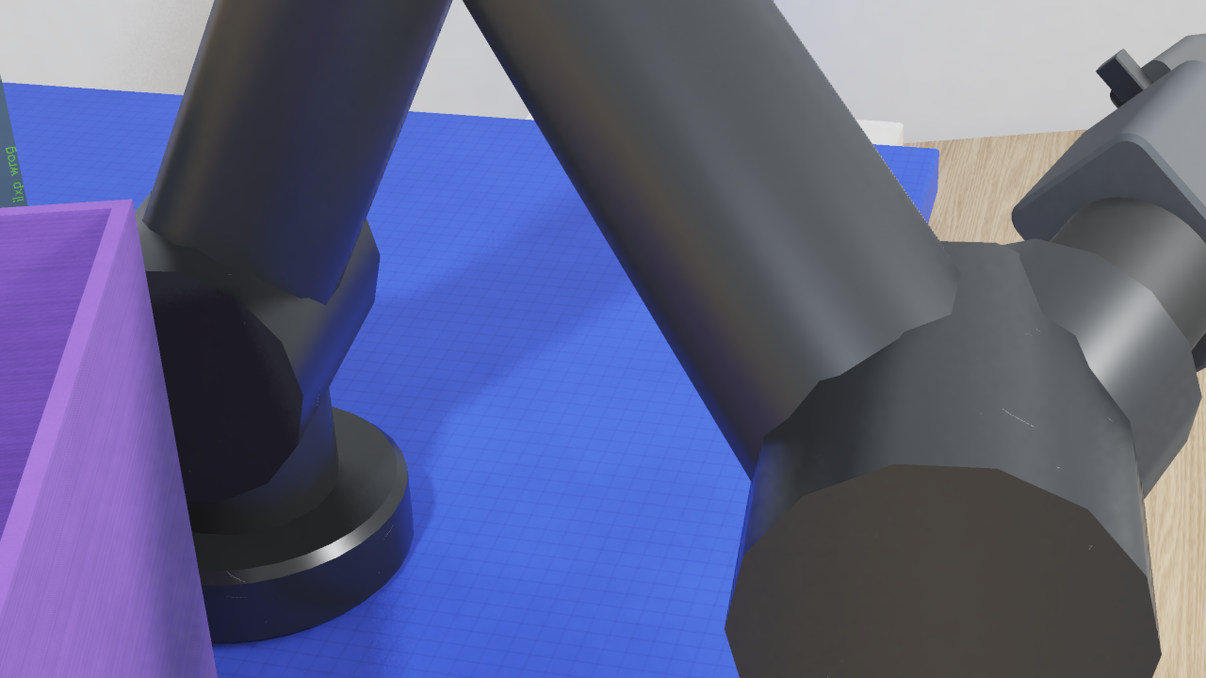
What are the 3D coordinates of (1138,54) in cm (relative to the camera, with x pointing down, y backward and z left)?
(-45.7, -324.9, -85.9)

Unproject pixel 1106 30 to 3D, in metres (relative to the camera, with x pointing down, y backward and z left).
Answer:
(-0.491, -3.224, -0.801)

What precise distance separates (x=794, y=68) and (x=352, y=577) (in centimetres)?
33.2

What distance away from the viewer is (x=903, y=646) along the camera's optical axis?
47.7 cm

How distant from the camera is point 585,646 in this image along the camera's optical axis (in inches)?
30.66

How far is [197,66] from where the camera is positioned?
28.30 inches

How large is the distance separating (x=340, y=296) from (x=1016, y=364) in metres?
0.354

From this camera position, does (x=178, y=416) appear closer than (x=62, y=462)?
No

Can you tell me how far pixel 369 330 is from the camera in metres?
1.000

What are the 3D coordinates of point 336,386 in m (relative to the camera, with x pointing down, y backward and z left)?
(0.022, -0.955, 0.125)

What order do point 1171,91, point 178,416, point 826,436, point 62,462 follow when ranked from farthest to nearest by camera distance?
1. point 178,416
2. point 1171,91
3. point 62,462
4. point 826,436

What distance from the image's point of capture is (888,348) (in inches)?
19.63

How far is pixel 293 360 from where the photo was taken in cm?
73.0

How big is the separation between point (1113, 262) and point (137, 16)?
2703mm

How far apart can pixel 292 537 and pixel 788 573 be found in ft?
1.177

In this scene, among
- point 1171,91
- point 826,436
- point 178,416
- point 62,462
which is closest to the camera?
point 826,436

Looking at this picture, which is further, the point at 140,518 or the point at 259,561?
the point at 259,561

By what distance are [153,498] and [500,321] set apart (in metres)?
0.387

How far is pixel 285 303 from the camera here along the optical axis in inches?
29.04

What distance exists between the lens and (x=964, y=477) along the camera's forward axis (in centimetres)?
45.1

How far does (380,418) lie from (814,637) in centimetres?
47.5

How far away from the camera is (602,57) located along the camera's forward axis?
21.80 inches

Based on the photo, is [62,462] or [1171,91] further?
[1171,91]
